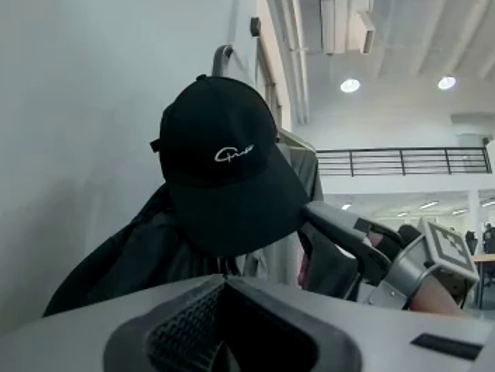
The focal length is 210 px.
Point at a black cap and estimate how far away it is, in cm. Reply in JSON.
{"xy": [237, 195], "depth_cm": 23.5}
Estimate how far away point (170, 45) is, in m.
0.626
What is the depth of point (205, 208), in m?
0.237
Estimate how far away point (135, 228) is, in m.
0.258
